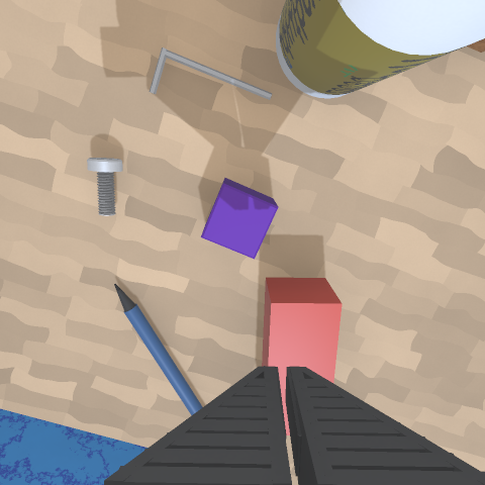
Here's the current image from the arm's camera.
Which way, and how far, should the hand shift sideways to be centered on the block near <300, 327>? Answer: Right by 1.4 cm
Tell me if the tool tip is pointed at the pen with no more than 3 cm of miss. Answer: No
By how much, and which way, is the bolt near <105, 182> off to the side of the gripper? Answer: Left by 7.6 cm
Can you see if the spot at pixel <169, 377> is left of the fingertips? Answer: Yes
